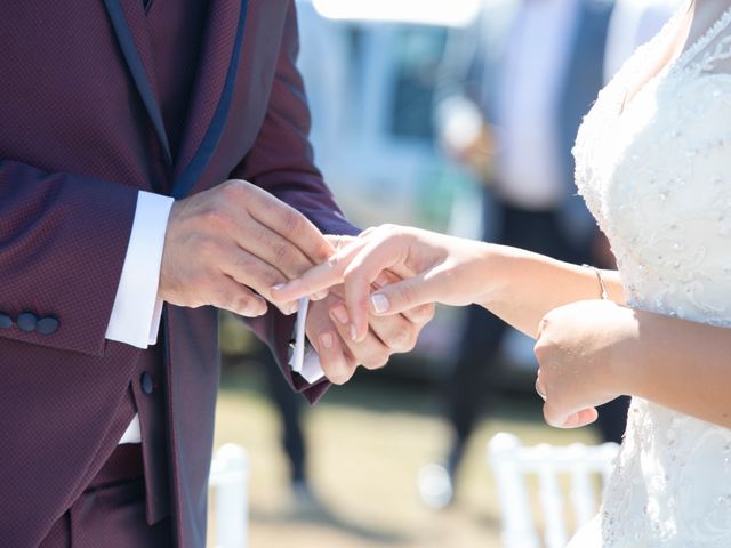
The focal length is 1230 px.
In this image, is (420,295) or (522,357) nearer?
(420,295)

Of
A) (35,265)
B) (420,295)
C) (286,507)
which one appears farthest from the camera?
(286,507)

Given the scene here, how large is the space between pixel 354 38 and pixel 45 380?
607 cm

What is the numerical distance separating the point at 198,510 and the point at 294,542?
2973 millimetres

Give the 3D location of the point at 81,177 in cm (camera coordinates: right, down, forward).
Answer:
(-41, -14, 178)

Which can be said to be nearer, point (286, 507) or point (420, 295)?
point (420, 295)

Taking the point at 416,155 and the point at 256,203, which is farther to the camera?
the point at 416,155

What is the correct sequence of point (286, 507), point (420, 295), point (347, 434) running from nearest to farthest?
point (420, 295)
point (286, 507)
point (347, 434)

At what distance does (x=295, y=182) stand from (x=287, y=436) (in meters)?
3.39

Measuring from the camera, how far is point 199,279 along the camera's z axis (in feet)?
5.91

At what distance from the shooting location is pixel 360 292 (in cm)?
204

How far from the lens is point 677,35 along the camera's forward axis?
6.32 feet

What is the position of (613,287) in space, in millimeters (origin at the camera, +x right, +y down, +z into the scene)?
(432, 23, 2139)

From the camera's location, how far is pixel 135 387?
6.24ft

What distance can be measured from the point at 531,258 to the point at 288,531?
3.25 metres

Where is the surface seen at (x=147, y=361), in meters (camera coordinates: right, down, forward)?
(-0.35, 0.14, 1.95)

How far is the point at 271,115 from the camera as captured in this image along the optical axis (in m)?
2.26

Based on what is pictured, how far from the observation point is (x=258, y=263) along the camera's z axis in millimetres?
1852

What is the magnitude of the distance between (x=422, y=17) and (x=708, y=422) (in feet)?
20.1

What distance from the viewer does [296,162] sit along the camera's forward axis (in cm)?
227

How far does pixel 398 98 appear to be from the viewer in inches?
300

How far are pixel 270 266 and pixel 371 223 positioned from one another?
18.3 ft

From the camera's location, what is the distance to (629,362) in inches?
66.5
